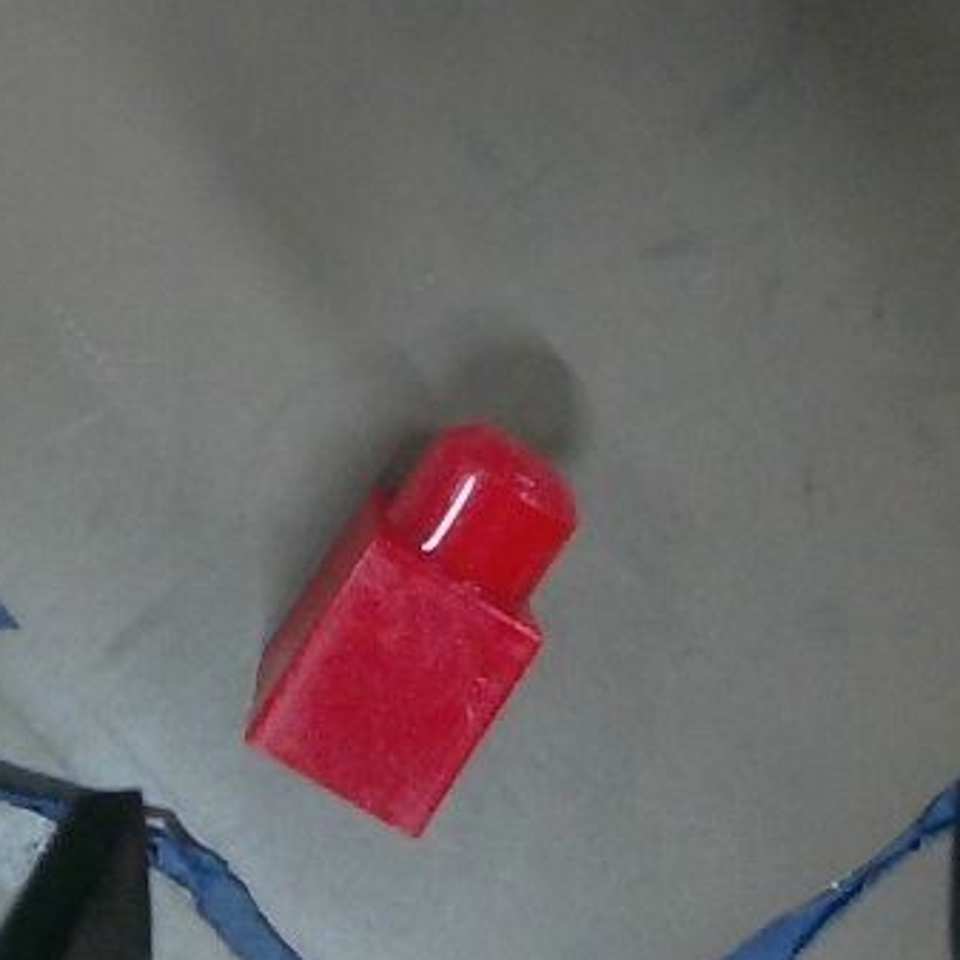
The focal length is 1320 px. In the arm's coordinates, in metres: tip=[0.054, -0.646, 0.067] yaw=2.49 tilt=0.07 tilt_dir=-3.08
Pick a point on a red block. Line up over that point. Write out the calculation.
Red block: pixel (414, 648)
Spot straight below the gripper: (511, 705)
Offset right in the image: about -0.014 m
Offset up in the image: about 0.010 m
Image right, in the arm's axes = (cos(yaw), sin(yaw)) = (cos(2.49), sin(2.49)) = (-0.795, 0.606)
Image up, in the arm's axes = (-sin(yaw), cos(yaw)) = (-0.606, -0.795)
Move = offset right * image right + offset up * image up = -0.014 * (-0.795, 0.606) + 0.010 * (-0.606, -0.795) = (0.005, -0.016) m
Target = tip + move = (0.054, -0.646) + (0.005, -0.016) = (0.059, -0.662) m
Length of the move = sqrt(0.005^2 + (-0.016)^2) = 0.017 m
Lined up before the move (within 0.02 m)? 0.017 < 0.02, so yes
